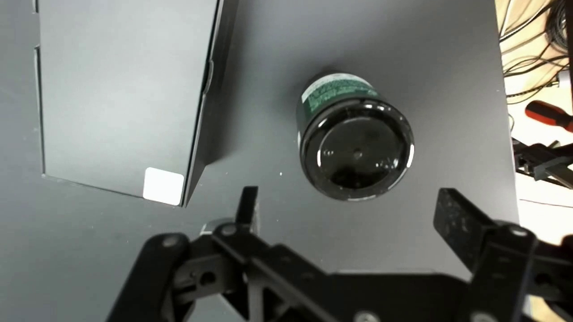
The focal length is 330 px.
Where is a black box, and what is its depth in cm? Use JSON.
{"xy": [121, 90], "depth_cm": 20.4}
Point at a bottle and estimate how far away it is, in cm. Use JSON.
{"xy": [357, 151], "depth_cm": 19.1}
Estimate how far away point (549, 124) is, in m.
0.461
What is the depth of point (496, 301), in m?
0.075
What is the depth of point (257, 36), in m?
0.265
